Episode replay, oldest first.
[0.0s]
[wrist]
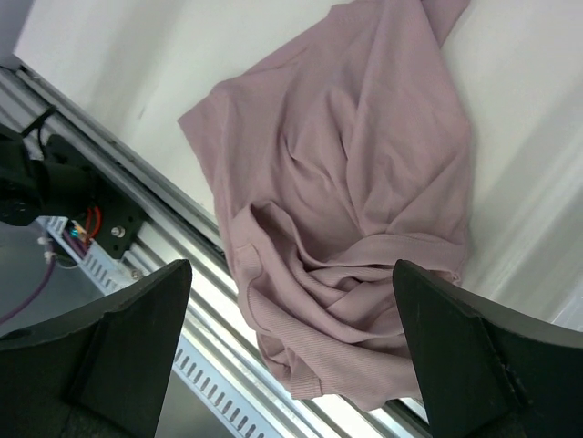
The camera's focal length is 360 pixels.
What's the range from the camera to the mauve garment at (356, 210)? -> 30.5 cm
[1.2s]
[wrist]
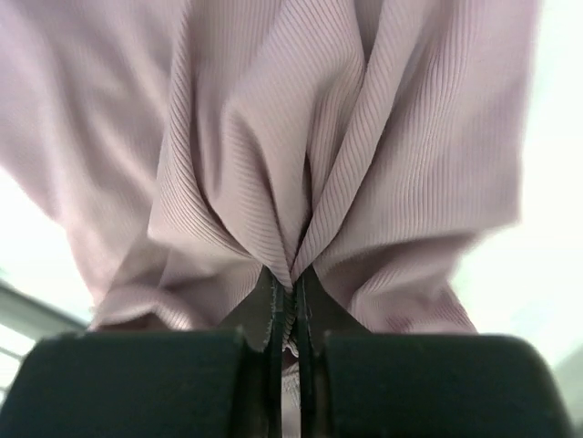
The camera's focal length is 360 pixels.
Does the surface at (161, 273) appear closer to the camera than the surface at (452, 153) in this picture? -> No
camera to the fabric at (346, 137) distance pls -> 12.1 cm
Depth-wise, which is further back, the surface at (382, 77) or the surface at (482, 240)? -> The surface at (482, 240)
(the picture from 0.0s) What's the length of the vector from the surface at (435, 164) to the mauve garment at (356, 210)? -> 7.4 cm
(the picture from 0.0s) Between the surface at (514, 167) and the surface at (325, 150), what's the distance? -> 14.8 cm
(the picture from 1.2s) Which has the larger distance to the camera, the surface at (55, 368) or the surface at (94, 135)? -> The surface at (94, 135)
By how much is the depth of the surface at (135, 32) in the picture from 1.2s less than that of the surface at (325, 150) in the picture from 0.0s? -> 18.7 cm
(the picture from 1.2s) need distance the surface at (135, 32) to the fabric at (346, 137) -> 8.3 cm
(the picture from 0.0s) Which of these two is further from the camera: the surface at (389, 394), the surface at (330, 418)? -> The surface at (330, 418)
